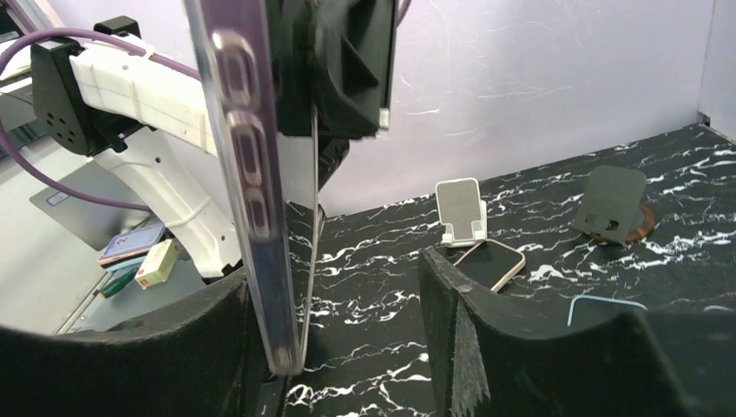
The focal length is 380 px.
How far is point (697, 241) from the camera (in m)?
0.466
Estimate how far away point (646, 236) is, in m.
0.495
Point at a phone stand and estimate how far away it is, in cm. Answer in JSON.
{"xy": [614, 219], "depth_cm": 49.7}
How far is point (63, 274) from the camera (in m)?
2.070
